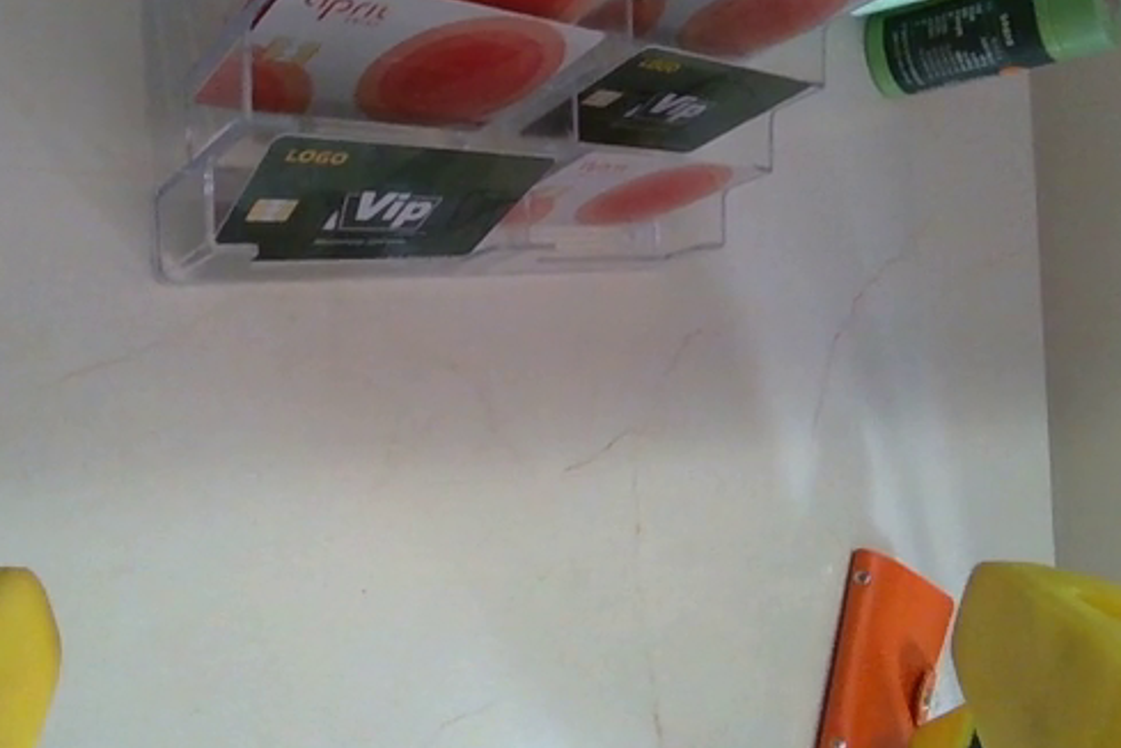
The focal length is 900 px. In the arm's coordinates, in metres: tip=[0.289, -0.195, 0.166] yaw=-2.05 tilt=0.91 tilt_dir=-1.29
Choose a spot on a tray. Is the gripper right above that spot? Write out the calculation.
Tray: at (189, 221)
Going straight down, the gripper lands at: (53, 498)
Offset right in the picture: about 0.029 m
Offset up in the picture: about 0.067 m
Picture right, in the arm's axes = (cos(yaw), sin(yaw)) = (cos(-2.05), sin(-2.05)) = (-0.461, -0.887)
Picture up, in the arm's axes = (-sin(yaw), cos(yaw)) = (0.887, -0.461)
Move = offset right * picture right + offset up * picture up = 0.029 * (-0.461, -0.887) + 0.067 * (0.887, -0.461) = (0.046, -0.057) m
New position = tip + move = (0.289, -0.195) + (0.046, -0.057) = (0.335, -0.252) m
Length of the move = sqrt(0.046^2 + (-0.057)^2) = 0.073 m
Lined up (within 0.02 m)? 0.073 >= 0.02, so no
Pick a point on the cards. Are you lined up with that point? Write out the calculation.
Cards: at (441, 49)
Going straight down, the gripper lands at: (53, 498)
Offset right in the picture: about 0.062 m
Offset up in the picture: about 0.102 m
Picture right, in the arm's axes = (cos(yaw), sin(yaw)) = (cos(-2.05), sin(-2.05)) = (-0.461, -0.887)
Picture up, in the arm's axes = (-sin(yaw), cos(yaw)) = (0.887, -0.461)
Move = offset right * picture right + offset up * picture up = 0.062 * (-0.461, -0.887) + 0.102 * (0.887, -0.461) = (0.062, -0.102) m
New position = tip + move = (0.289, -0.195) + (0.062, -0.102) = (0.351, -0.297) m
Length of the move = sqrt(0.062^2 + (-0.102)^2) = 0.119 m
Lined up (within 0.02 m)? 0.119 >= 0.02, so no
